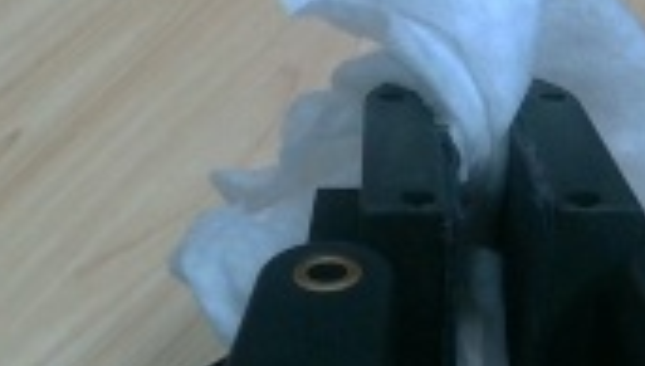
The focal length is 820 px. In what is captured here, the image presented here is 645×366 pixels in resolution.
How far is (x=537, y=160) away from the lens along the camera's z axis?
0.083 m

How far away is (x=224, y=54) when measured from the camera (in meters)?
0.292

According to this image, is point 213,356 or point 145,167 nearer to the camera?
point 213,356

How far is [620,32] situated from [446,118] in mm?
28

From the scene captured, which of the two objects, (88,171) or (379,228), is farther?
(88,171)

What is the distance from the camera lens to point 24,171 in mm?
273

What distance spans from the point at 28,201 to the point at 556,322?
22.2cm

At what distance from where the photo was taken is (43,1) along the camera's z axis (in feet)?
1.032

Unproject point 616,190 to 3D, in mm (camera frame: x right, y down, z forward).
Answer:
(29, 1, 77)

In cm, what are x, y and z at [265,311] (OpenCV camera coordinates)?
(-0.4, 1.0, 6.8)

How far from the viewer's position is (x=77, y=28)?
306 mm

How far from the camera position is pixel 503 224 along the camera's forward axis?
0.094 meters

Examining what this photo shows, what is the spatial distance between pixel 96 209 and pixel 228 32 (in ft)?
0.265

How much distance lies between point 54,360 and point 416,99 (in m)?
0.175

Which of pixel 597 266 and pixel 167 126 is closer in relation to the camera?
pixel 597 266

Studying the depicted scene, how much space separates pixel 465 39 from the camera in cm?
9.4

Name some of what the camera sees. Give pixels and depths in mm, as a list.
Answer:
- tissue (473, 5): 93 mm

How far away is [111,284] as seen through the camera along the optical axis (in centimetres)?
24.9
